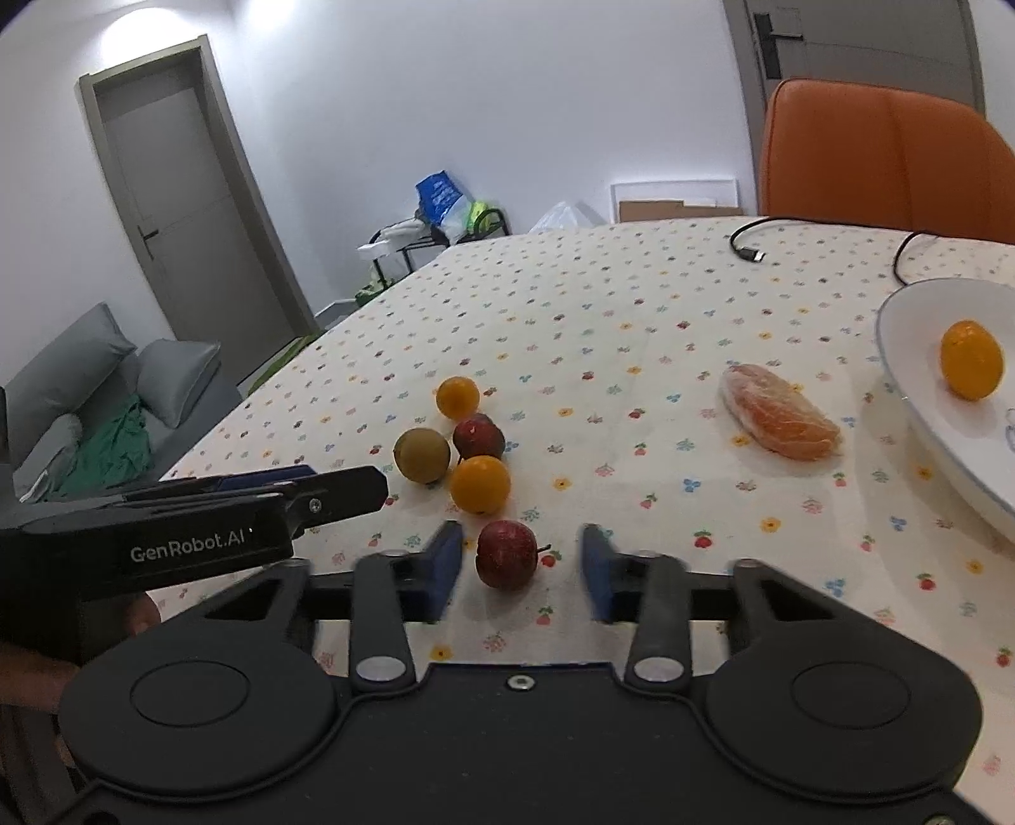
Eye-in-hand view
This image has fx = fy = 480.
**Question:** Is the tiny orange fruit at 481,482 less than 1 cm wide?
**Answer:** Nope

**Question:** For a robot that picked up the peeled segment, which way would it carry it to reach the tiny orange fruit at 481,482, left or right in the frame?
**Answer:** Left

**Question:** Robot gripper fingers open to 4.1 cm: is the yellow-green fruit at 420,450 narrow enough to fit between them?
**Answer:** Yep

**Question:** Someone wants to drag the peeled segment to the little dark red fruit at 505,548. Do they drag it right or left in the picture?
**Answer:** Left

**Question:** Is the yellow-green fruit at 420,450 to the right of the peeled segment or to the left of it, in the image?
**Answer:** Left

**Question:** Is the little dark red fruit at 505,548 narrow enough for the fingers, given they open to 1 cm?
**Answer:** Nope

